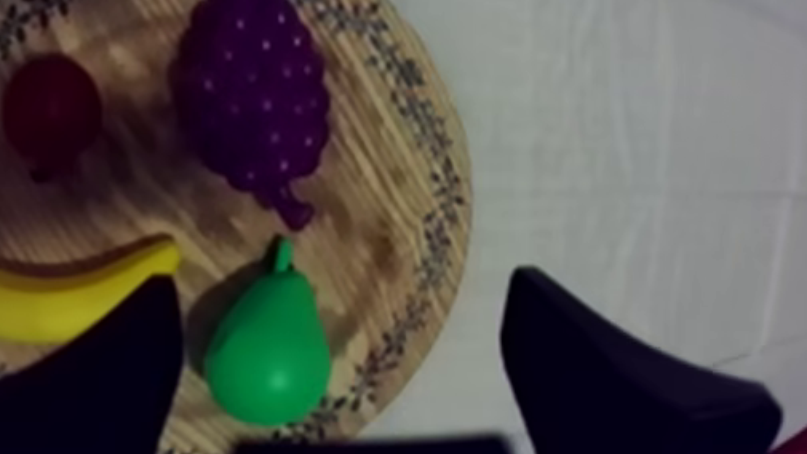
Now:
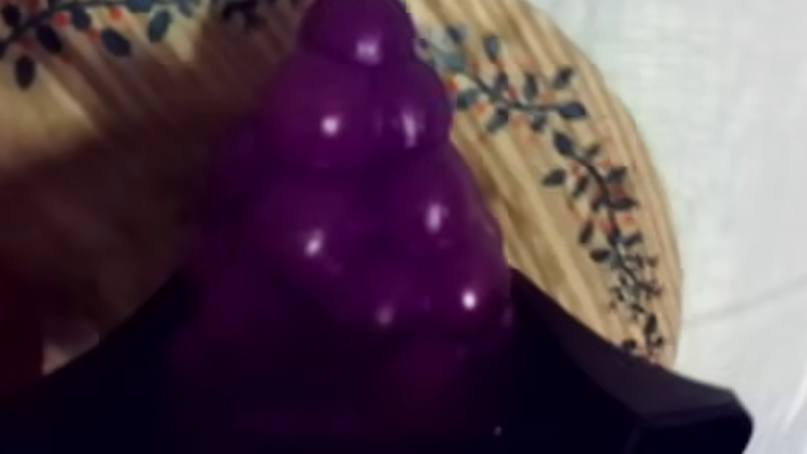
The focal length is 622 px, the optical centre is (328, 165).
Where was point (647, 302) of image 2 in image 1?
[442, 148]
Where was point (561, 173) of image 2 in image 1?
[375, 59]
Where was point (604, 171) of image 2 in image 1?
[402, 61]
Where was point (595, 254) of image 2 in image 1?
[401, 110]
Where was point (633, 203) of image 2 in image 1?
[422, 82]
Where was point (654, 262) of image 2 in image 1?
[442, 121]
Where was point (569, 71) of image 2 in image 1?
[376, 5]
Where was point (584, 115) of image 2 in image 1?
[386, 29]
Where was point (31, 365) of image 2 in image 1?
[99, 119]
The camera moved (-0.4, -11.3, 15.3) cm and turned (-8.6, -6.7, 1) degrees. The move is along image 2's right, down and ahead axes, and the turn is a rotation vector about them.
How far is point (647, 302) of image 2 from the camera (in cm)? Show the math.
Same point in image 1: (442, 148)
Lens distortion: too large to triangulate
Depth by eye ≈ 19.2 cm
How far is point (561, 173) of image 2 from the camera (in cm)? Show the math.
Same point in image 1: (375, 59)
Lens distortion: too large to triangulate
Depth by eye ≈ 17.2 cm
